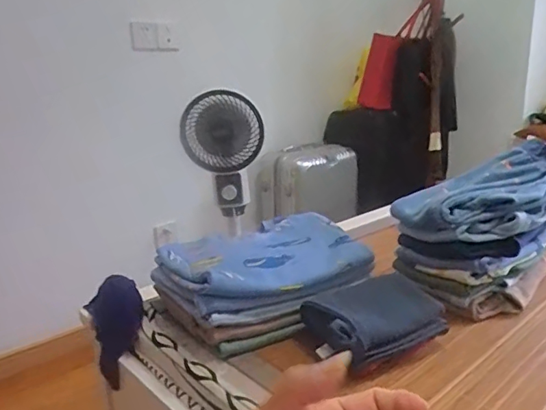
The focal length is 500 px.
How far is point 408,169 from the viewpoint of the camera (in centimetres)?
207.2

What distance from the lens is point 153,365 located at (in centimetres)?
83.9

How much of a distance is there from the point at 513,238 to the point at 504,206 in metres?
0.059

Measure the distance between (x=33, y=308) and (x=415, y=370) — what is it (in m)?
1.112

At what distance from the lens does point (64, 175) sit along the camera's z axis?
102.0cm

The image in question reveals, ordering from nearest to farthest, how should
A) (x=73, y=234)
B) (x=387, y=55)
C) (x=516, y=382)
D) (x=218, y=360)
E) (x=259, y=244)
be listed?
(x=516, y=382) → (x=218, y=360) → (x=259, y=244) → (x=73, y=234) → (x=387, y=55)

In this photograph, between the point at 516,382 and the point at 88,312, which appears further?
the point at 88,312

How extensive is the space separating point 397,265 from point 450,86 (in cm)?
116.2

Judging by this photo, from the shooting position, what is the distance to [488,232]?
858 millimetres

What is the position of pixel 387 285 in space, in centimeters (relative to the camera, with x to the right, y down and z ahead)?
(19.9, 14.0, 85.7)

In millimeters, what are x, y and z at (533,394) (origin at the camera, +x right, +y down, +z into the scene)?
(366, 266, 684)

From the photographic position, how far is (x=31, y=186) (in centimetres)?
102.2

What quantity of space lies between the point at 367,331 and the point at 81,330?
42.05 inches

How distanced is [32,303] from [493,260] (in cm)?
119.6

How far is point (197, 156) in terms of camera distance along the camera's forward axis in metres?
1.244

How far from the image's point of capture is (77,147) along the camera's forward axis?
942 mm

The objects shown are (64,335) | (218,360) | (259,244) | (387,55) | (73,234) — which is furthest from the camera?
(387,55)

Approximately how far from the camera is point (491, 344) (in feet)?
2.652

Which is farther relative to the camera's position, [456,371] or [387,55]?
[387,55]

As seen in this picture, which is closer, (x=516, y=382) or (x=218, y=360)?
(x=516, y=382)

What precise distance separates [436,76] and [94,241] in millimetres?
1341

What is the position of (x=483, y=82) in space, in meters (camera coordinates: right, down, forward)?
(0.830, -0.483, 1.930)

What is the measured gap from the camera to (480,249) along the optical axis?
852mm
